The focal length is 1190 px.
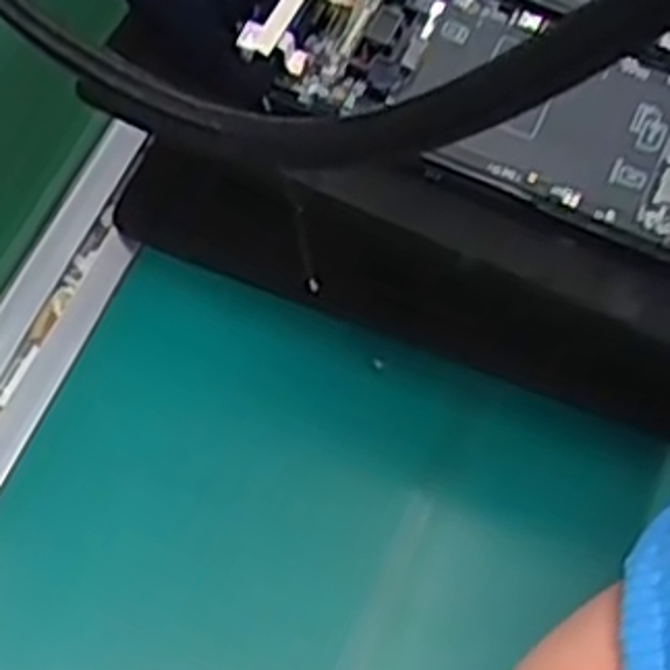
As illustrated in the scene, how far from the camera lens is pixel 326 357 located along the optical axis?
0.507 meters

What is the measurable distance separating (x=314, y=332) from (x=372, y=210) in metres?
0.094

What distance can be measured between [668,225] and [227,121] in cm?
15.7

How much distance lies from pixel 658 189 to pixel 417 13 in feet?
0.354

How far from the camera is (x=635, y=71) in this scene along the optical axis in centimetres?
44.2

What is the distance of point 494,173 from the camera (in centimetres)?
41.9

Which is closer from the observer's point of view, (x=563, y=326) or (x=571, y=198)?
(x=571, y=198)

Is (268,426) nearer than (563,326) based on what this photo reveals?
No

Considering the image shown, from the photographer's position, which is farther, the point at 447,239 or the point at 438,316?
the point at 438,316

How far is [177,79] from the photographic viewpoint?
431mm

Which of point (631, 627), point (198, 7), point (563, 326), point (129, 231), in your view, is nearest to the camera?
point (631, 627)

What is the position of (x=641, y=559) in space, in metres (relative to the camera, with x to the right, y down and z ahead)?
(0.093, 0.069, 0.371)

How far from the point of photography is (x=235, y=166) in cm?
44.6

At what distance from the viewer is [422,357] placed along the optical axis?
0.498 m

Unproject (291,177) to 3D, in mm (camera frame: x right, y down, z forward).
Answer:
(-16, -55, 423)

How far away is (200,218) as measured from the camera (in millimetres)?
475

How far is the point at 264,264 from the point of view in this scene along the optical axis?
0.485m

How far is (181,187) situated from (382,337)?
0.104 metres

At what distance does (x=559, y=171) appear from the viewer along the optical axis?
415 millimetres

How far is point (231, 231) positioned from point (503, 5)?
131mm

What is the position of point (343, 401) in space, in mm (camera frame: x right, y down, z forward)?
(3, 29, 517)

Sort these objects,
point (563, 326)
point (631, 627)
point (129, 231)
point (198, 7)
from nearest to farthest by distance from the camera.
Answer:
point (631, 627) → point (198, 7) → point (563, 326) → point (129, 231)
